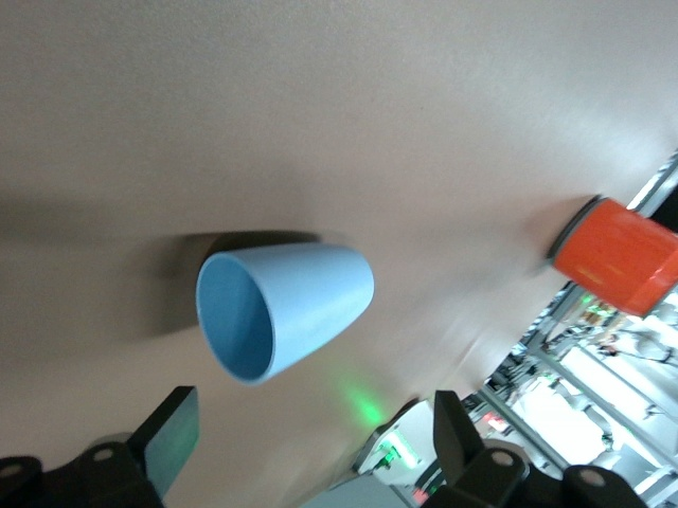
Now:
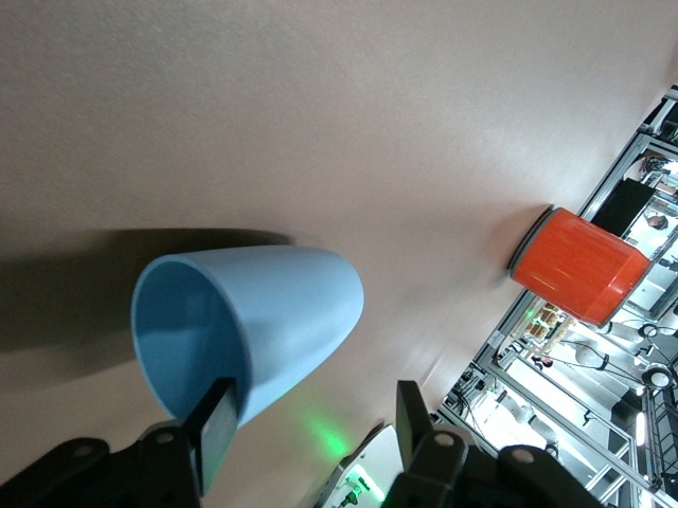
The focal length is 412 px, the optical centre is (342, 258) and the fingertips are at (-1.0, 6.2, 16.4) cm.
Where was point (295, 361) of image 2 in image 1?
[306, 340]
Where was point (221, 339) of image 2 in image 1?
[259, 318]
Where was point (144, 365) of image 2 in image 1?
[203, 336]
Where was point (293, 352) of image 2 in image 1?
[308, 332]
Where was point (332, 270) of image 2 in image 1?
[346, 263]
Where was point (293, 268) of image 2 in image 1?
[315, 263]
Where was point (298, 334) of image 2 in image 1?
[312, 317]
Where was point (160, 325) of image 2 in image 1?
[215, 306]
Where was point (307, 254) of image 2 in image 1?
[329, 251]
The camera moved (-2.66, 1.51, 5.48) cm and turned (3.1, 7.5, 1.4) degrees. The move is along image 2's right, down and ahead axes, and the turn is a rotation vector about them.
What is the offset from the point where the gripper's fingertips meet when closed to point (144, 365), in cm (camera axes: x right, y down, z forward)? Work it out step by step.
Match in image 1: (203, 336)
Lens distortion: small
With the camera's turn undone = (203, 336) rotated by (-3.1, -7.5, -1.4) degrees = (140, 369)
Parallax in x = 140 - 144 = -4 px, too small to triangulate
Estimated depth ≈ 17.6 cm
Right of the camera = (x - centre x) * depth / focal length = (144 - 342) * 17.6 / 412 = -8.5 cm
Down from the camera = (y - centre y) * depth / focal length = (365 - 258) * 17.6 / 412 = 4.6 cm
From the fingertips = (right, down, depth) - fingertips = (-8.5, 4.6, 17.6) - (-1.0, 6.2, 16.4) = (-7.5, -1.6, 1.2) cm
Is that point where the fingertips would close? no
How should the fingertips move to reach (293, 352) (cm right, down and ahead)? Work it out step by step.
Match in image 1: (308, 332)
Lens distortion: small
With the camera's turn undone = (308, 332) rotated by (-3.1, -7.5, -1.4) degrees = (254, 358)
Parallax in x = 254 - 293 = -39 px
Pixels from centre = 254 - 342 = -88 px
Depth = (focal length * move right - pixels from centre * move ahead) / parallax = (412 * (-2.66) - (-88) * 5.48) / (-39) = (-1095.92 - (-482.24)) / (-39) = -613.68 / (-39) = 15.7 cm
Right of the camera = (x - centre x) * depth / focal length = (293 - 342) * 15.7 / 412 = -1.9 cm
Down from the camera = (y - centre y) * depth / focal length = (352 - 258) * 15.7 / 412 = 3.6 cm
From the fingertips = (right, down, depth) - fingertips = (-1.9, 3.6, 15.7) - (-1.0, 6.2, 16.4) = (-0.9, -2.6, -0.7) cm
Is that point where the fingertips would close? no
